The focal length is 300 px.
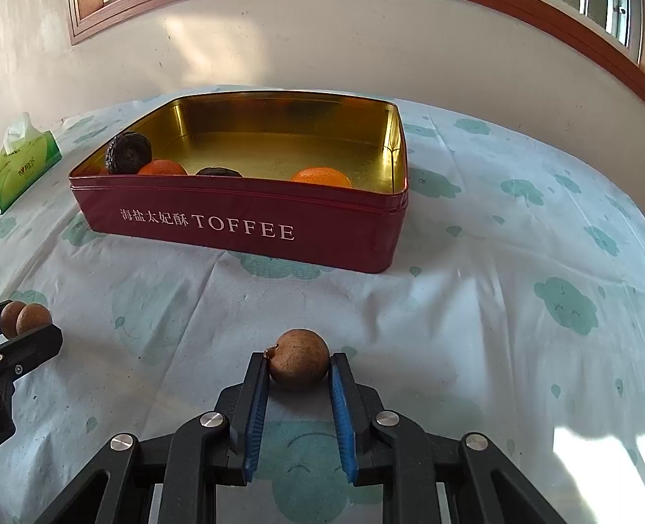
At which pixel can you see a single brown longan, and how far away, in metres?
(298, 358), 0.108 metres

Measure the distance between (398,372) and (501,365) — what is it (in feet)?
0.189

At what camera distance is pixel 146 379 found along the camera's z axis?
11.5 centimetres

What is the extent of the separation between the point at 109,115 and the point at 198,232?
497 millimetres

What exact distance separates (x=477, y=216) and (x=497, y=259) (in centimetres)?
4.7

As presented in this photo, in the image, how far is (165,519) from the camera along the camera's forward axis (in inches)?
1.41

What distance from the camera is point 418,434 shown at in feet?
0.222

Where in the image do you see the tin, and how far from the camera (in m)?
(251, 228), 0.160 m

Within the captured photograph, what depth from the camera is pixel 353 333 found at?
140 millimetres

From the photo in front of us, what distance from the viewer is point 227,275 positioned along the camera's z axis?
16.1cm

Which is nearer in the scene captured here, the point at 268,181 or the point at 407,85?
the point at 268,181

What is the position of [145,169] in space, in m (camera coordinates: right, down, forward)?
(-0.117, -0.065, 0.170)

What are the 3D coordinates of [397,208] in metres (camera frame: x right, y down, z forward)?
(0.036, -0.026, 0.139)

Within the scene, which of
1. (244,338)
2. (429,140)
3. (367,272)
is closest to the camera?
(244,338)

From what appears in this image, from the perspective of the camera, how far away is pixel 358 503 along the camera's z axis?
0.086m

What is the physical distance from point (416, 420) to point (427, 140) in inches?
11.89

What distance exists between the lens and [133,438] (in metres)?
0.058

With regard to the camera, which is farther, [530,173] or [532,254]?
[530,173]

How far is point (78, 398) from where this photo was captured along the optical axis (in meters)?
0.100
